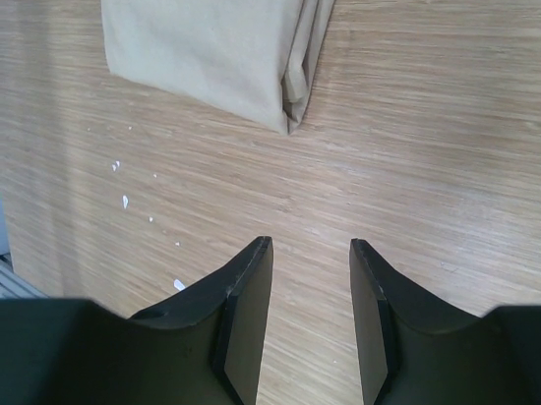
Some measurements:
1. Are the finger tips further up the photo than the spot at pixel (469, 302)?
Yes
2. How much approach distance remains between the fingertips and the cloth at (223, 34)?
Around 21.5 cm
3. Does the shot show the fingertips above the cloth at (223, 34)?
No
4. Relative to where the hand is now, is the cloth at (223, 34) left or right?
Left
